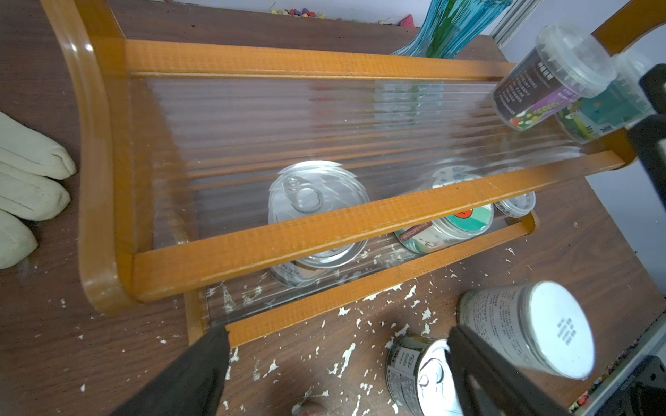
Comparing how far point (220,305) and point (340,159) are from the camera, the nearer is point (340,159).
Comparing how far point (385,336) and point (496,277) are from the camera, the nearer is point (385,336).
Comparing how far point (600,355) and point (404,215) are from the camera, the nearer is point (404,215).
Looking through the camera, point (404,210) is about 6 inches away.
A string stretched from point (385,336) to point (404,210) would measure 7 inches.
